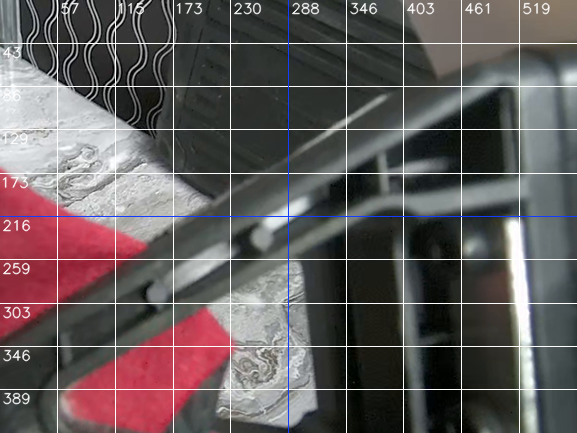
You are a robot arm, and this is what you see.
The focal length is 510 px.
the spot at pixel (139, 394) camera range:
2.8 inches.
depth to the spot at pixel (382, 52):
18.0 inches.
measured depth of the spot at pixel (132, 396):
2.8 inches.
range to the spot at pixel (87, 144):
23.3 inches.
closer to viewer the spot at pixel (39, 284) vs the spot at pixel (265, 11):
The spot at pixel (39, 284).
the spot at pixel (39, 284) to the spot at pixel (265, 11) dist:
17.5 inches.
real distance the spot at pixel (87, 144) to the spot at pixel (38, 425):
22.9 inches.
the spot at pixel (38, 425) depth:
2.4 inches.
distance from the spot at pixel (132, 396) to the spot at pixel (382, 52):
16.6 inches.
